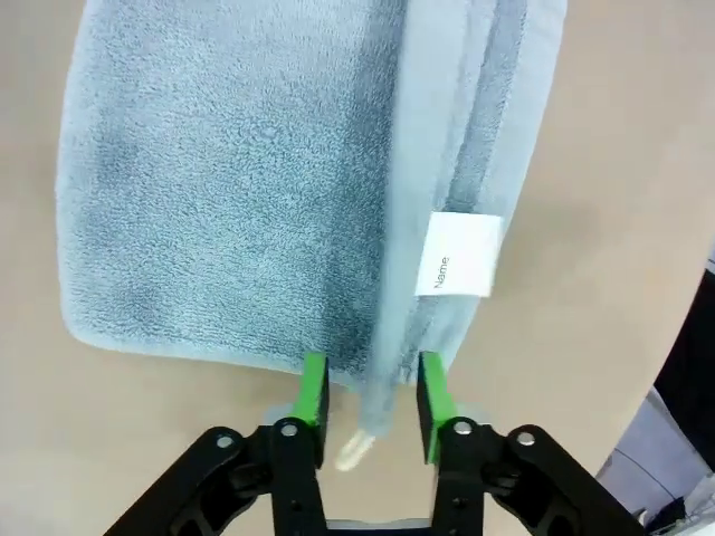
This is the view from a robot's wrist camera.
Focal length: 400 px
### Checking: how far is the white label at x=458, y=255 from my camera right now? Answer in cm. Digits only.
14.4

### I need to know which of the spot at x=55, y=160 and the spot at x=84, y=493 is farther from the camera.
spot at x=84, y=493

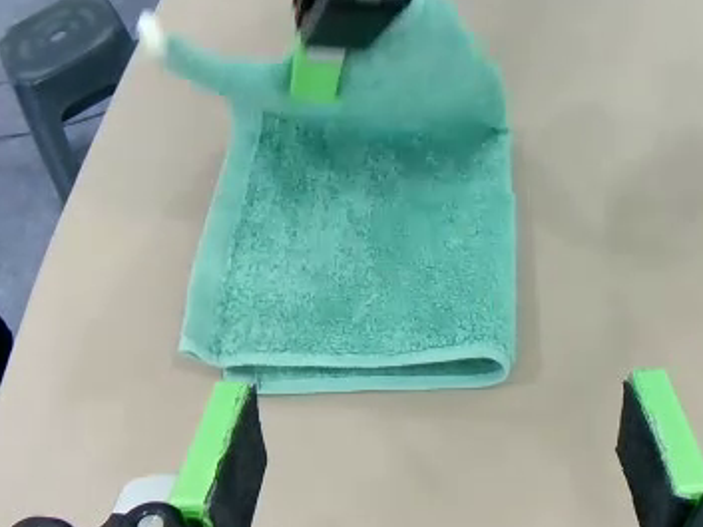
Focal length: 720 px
### Checking: how far is the green towel at x=365, y=253 from my camera right now? Answer in cm. Digits only.
41.0

### I need to know which of the spot at x=369, y=183 and the spot at x=604, y=496 is farther from the camera.
spot at x=369, y=183

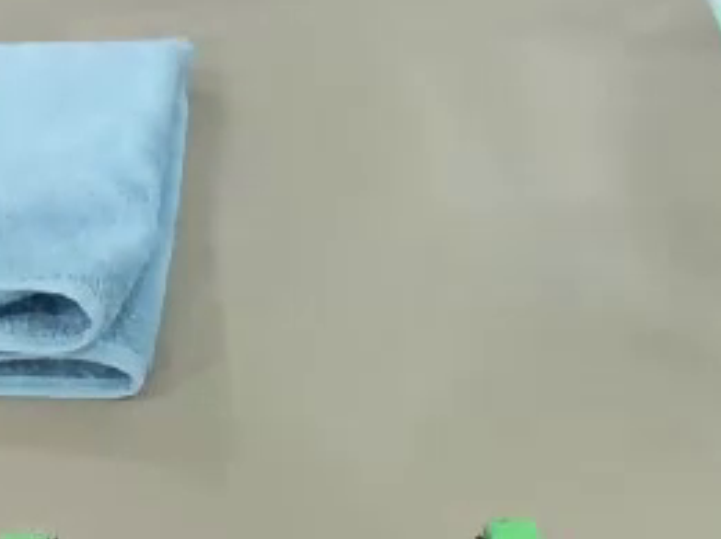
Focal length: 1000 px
### Checking: how far is the spot at x=556, y=181 from my camera right now? Answer in cm. Digits only.
42.1

### I need to know which of the spot at x=125, y=504 and the spot at x=620, y=277 is farther from the camera.
spot at x=620, y=277

